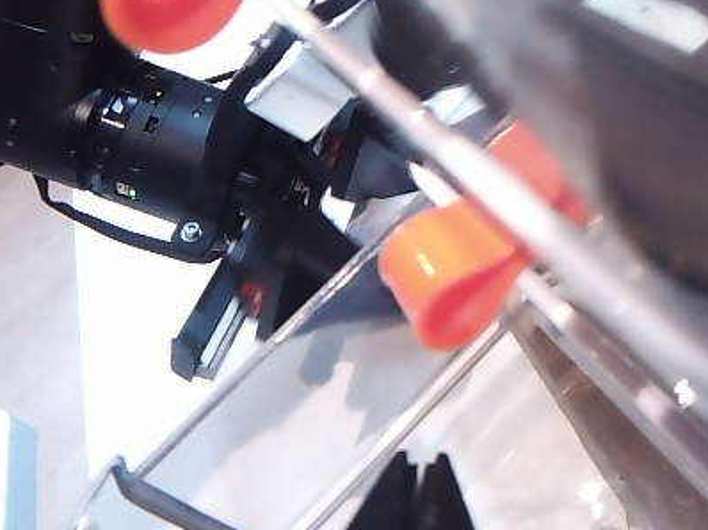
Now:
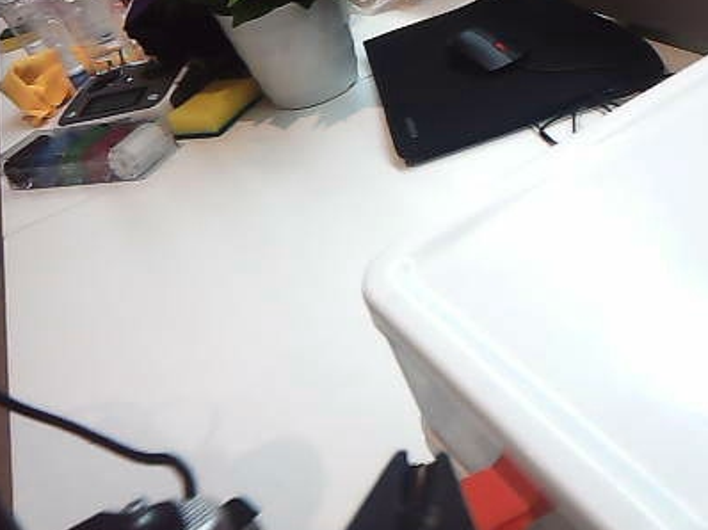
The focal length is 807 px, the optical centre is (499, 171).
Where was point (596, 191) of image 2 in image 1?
out of view
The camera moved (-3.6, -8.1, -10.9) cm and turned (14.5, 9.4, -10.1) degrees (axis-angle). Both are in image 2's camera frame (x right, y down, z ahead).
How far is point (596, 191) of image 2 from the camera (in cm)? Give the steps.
In image 1: out of view, so can't triangulate
Depth ≈ 21.9 cm
